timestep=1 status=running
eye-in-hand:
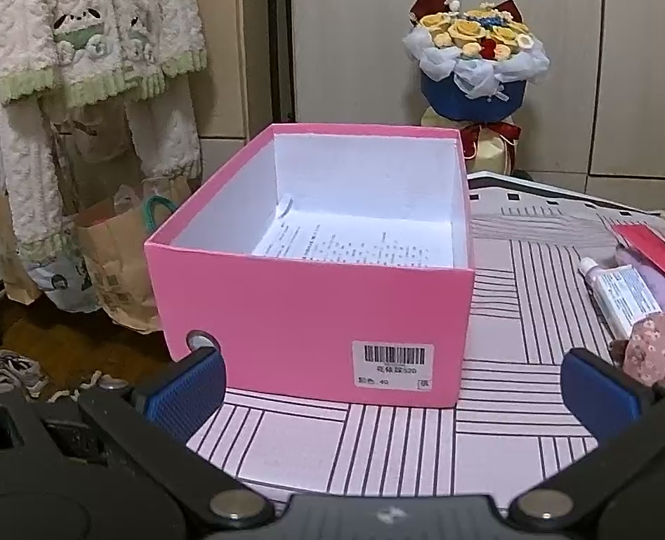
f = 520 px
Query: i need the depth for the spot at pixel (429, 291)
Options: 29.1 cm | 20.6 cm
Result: 29.1 cm
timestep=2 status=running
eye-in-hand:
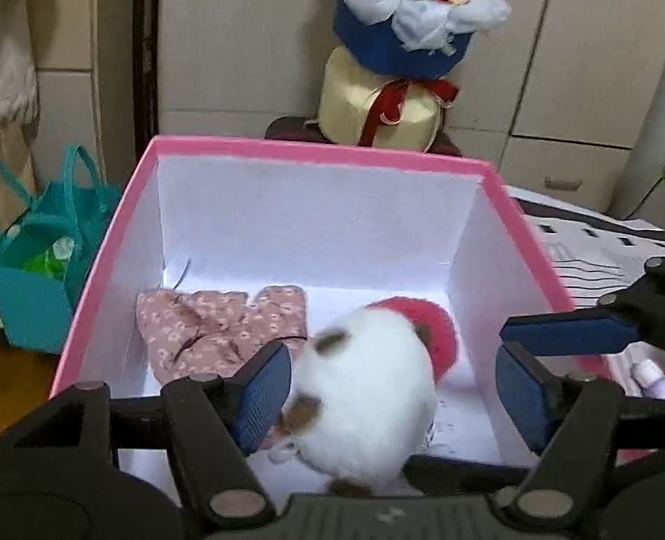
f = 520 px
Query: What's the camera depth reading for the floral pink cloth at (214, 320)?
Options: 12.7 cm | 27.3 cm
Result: 27.3 cm
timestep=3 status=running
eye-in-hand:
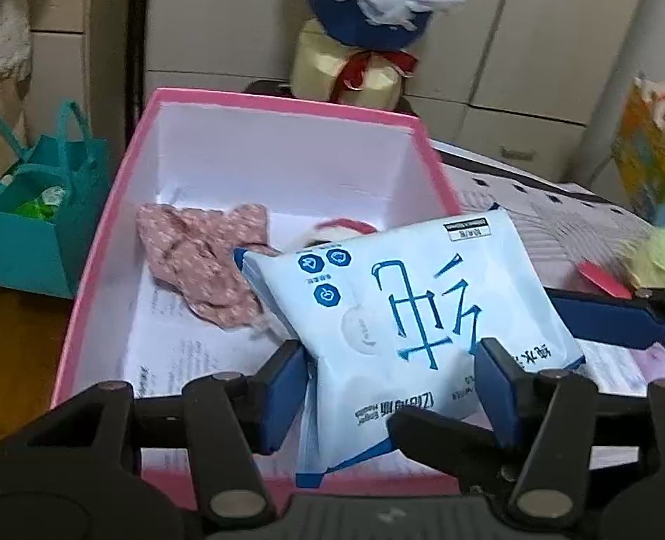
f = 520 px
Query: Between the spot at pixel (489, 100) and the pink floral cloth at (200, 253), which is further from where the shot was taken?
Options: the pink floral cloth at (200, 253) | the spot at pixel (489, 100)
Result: the spot at pixel (489, 100)
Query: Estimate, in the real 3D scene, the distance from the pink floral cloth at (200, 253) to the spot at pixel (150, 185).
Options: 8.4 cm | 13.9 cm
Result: 8.4 cm
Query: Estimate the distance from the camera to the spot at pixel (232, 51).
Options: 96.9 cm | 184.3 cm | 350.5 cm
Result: 96.9 cm
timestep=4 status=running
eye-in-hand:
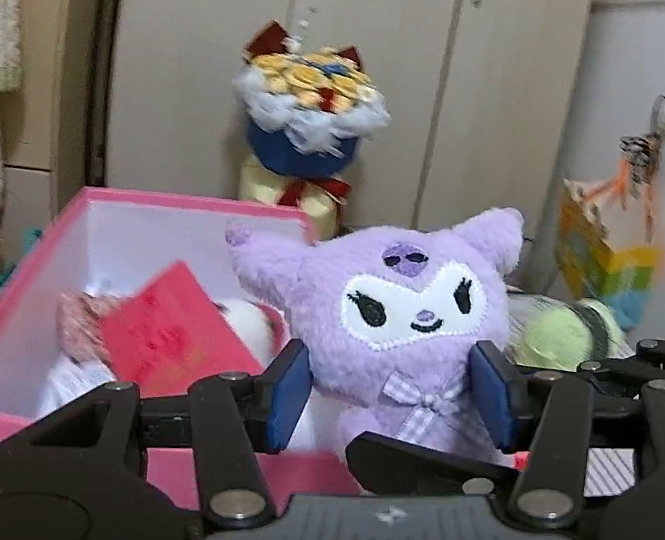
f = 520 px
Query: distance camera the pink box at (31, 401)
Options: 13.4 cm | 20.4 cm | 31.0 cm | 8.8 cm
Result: 31.0 cm
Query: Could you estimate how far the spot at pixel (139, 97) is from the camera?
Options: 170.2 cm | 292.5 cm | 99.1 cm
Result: 99.1 cm
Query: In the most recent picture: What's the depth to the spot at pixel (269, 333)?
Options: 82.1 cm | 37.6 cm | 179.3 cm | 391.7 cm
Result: 37.6 cm
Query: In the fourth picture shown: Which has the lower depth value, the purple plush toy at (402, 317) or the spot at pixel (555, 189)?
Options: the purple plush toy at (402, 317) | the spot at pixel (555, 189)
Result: the purple plush toy at (402, 317)
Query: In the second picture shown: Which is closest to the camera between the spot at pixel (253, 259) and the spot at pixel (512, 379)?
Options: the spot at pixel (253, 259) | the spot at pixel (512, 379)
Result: the spot at pixel (512, 379)
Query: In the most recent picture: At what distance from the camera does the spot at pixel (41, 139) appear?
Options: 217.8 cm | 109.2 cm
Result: 109.2 cm
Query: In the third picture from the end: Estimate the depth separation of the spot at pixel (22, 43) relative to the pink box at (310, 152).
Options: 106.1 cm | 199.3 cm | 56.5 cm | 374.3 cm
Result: 56.5 cm
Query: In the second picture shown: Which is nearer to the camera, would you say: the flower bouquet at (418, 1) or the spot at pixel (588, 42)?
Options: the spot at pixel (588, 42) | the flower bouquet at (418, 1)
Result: the flower bouquet at (418, 1)
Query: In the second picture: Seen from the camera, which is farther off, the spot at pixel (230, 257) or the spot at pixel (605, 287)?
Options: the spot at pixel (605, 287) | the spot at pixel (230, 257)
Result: the spot at pixel (605, 287)
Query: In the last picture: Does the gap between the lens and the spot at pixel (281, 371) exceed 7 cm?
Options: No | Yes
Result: Yes
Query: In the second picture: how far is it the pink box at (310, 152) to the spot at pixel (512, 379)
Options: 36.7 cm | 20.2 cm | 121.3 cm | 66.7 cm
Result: 20.2 cm
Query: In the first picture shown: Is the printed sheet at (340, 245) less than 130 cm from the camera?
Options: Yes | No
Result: Yes
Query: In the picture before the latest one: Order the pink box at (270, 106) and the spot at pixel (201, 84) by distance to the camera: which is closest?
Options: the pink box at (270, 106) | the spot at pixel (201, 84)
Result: the pink box at (270, 106)
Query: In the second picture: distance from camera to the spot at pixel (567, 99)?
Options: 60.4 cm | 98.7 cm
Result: 98.7 cm
